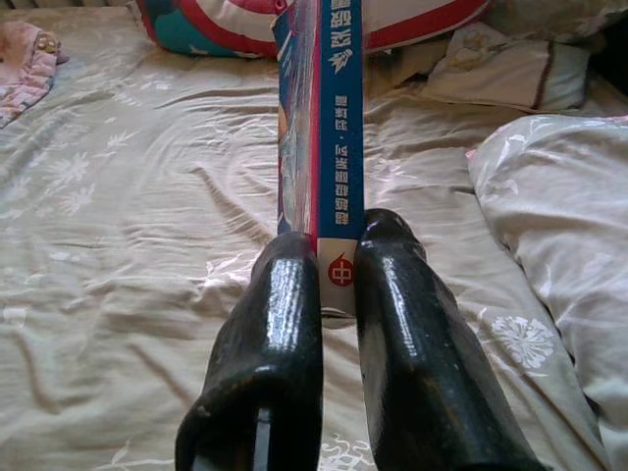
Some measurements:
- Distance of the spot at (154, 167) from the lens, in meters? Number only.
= 0.680
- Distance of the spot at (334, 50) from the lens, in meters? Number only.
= 0.096
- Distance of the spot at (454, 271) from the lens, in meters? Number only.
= 0.472
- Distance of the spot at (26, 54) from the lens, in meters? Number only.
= 0.933
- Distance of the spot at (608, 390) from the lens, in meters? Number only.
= 0.316
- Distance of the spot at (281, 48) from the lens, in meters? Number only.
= 0.154
